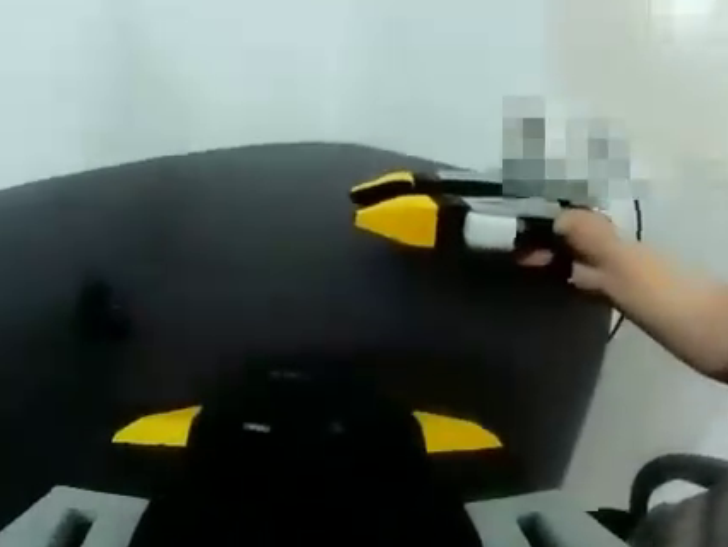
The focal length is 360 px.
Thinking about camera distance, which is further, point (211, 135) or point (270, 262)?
point (211, 135)

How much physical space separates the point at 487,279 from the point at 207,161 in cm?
49.1

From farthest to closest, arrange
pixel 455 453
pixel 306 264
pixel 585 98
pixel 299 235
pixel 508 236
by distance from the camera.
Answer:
pixel 585 98 > pixel 299 235 > pixel 306 264 > pixel 508 236 > pixel 455 453

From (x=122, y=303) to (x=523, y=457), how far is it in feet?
0.717

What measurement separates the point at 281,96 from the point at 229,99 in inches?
5.30

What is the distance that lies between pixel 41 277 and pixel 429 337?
0.258 meters

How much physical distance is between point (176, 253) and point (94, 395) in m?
0.143

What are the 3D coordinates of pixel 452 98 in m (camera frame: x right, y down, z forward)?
(0.201, -0.369, 0.700)

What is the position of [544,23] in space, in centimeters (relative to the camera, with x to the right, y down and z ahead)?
(37.1, -46.1, 50.9)

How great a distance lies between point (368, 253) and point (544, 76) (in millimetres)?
573

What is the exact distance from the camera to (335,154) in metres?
0.690

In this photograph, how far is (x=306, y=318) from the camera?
0.194 meters

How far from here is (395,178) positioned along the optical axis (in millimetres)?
262

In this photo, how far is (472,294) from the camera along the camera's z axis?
0.241 meters

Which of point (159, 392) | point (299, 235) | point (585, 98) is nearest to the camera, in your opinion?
point (159, 392)

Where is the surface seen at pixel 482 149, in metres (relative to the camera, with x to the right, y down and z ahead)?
(0.255, -0.251, 0.700)

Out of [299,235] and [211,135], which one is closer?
[299,235]

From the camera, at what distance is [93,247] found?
22.9 centimetres

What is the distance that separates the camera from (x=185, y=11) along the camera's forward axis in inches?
18.64

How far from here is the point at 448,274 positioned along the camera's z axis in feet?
0.863

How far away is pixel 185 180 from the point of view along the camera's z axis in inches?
16.88

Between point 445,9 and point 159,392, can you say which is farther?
point 445,9

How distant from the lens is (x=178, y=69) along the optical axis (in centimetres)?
52.5
